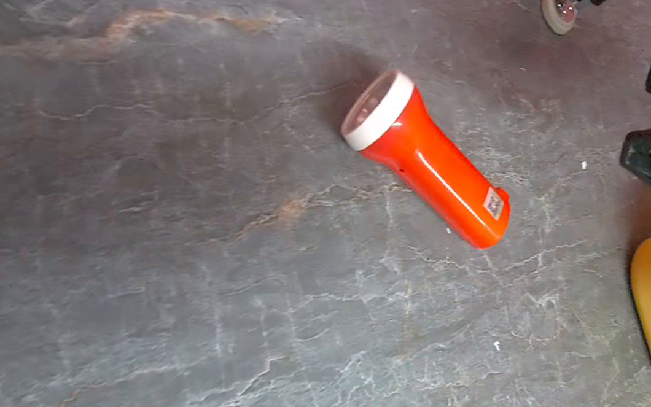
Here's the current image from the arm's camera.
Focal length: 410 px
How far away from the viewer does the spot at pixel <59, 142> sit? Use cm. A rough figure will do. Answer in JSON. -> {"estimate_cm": 20}
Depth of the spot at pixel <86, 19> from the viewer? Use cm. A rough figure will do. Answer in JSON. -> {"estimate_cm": 21}
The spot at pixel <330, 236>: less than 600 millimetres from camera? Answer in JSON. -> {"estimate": true}
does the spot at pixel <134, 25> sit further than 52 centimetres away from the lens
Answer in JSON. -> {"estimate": false}
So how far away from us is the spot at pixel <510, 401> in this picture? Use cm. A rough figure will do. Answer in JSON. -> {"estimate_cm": 26}
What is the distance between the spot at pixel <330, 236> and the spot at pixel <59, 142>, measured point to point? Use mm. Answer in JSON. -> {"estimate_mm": 128}
